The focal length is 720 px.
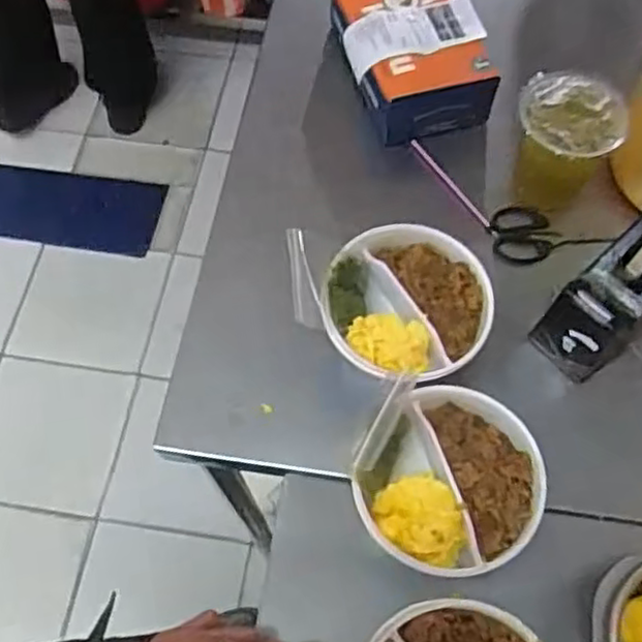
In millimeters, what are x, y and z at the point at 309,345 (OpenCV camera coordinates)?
(-10, 22, 633)

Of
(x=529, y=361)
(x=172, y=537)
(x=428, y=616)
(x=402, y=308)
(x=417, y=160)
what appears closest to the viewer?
(x=428, y=616)

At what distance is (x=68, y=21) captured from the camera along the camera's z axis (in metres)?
1.91

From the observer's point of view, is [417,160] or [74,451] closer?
[417,160]

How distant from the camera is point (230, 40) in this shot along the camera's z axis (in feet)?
6.26

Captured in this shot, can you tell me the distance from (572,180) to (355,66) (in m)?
0.23

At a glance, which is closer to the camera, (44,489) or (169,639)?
(169,639)

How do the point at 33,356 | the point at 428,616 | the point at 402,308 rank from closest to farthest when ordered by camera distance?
the point at 428,616
the point at 402,308
the point at 33,356

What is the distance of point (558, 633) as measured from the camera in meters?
0.53

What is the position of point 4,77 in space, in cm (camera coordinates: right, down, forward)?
(-80.6, -62.2, 187.2)

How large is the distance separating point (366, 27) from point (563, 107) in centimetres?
20.9

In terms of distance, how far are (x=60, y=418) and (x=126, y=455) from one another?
17.3cm

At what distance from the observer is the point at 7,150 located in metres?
1.81

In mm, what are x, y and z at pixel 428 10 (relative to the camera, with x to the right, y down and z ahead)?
(104, -299, 698)

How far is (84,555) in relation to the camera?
137.7 cm

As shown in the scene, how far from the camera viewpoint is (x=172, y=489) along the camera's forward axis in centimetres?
142.9

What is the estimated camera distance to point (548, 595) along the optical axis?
544 mm

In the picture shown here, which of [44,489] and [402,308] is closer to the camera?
[402,308]

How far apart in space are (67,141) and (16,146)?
0.14m

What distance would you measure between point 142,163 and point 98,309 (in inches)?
15.53

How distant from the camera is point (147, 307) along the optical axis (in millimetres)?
1615

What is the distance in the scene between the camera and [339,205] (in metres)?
0.71

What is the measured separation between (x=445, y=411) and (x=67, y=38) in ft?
5.85
